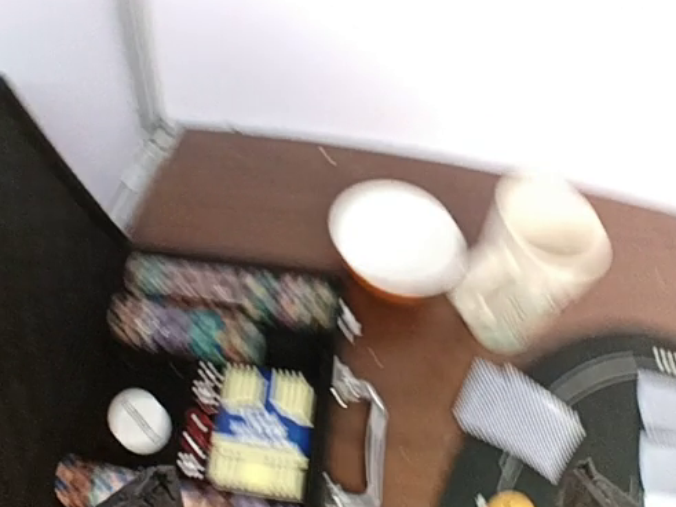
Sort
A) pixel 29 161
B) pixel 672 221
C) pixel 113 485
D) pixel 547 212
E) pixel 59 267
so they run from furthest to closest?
pixel 672 221 > pixel 547 212 > pixel 59 267 > pixel 29 161 > pixel 113 485

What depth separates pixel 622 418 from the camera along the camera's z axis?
14.52 inches

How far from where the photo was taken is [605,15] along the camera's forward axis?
401mm

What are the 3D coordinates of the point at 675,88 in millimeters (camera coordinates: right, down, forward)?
(413, -207, 442)

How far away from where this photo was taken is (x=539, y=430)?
1.154 ft

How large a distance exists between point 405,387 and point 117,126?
44.1 centimetres

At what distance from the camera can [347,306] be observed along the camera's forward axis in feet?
1.281

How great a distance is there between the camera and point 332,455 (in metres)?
0.343

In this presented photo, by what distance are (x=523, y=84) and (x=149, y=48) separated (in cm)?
45.7

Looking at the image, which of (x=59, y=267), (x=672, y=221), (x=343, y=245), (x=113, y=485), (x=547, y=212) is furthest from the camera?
(x=672, y=221)

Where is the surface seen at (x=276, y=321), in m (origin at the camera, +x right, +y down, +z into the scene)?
(-0.052, 0.057, 0.381)

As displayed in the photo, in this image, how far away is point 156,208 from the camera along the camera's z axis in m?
0.491

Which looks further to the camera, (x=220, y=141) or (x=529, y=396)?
(x=220, y=141)

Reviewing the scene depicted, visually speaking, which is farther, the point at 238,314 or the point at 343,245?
the point at 343,245

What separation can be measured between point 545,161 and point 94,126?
1.839 ft

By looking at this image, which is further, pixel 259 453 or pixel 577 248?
pixel 577 248

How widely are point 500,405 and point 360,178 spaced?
0.305 m

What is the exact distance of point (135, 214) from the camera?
19.07 inches

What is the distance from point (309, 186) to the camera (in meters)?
0.530

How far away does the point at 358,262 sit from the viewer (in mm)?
420

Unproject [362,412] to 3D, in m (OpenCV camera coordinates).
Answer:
(0.020, 0.131, 0.367)

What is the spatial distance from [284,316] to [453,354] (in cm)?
15.8

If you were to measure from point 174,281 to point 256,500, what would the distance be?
7.54 inches
